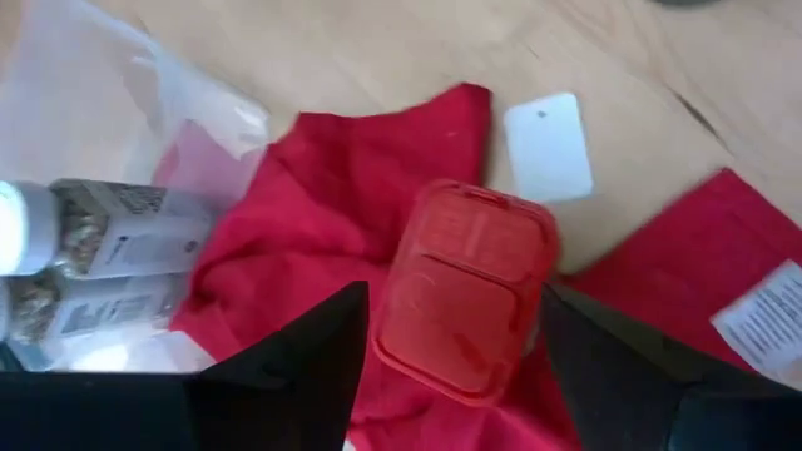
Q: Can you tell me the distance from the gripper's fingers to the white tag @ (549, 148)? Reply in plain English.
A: Something like 4.8 inches.
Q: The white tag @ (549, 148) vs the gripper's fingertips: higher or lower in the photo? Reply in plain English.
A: The white tag @ (549, 148) is higher in the photo.
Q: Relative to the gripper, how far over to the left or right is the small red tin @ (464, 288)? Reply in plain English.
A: Estimate: 0.3 inches right.
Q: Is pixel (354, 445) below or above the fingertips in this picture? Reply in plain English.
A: Pixel (354, 445) appears below the fingertips in the picture.
